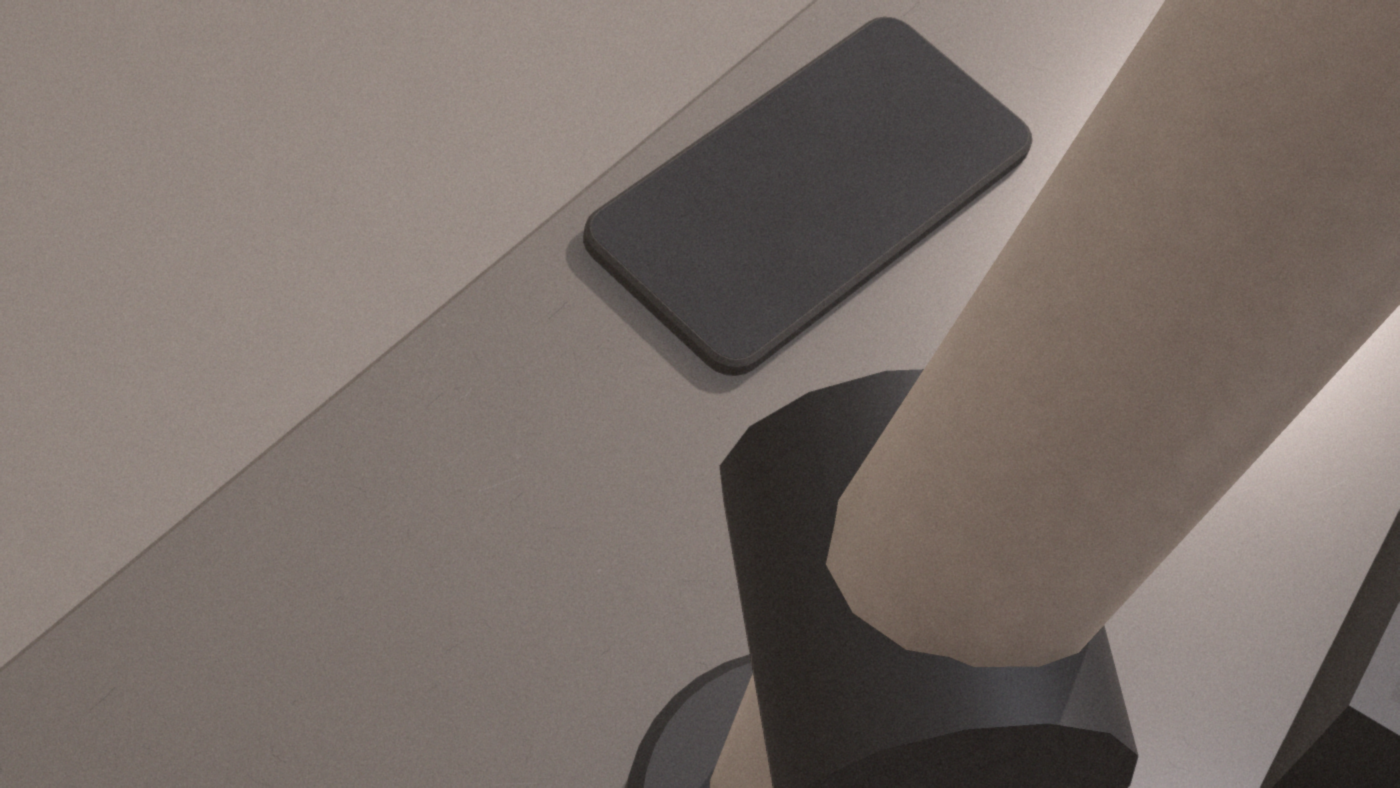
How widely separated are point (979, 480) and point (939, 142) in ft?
1.152

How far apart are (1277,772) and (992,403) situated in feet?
0.908

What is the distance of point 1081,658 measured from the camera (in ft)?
1.490

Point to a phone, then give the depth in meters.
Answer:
(806, 194), 0.721 meters

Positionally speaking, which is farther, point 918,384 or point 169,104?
point 169,104

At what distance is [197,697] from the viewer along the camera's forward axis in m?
0.609

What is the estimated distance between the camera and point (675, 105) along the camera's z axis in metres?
1.765

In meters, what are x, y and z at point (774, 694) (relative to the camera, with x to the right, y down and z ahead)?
(0.015, 0.061, 0.466)

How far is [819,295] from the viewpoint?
701mm

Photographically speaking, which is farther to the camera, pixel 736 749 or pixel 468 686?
pixel 468 686

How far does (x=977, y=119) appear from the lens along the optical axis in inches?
29.47

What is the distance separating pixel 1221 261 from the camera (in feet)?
1.115

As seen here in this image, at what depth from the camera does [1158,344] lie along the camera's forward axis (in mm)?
358

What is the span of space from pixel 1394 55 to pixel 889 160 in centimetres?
43.4

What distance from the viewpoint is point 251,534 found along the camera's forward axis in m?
0.637

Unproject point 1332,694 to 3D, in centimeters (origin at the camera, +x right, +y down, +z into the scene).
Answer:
(16.9, 8.1, 61.2)

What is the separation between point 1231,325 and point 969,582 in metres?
0.091
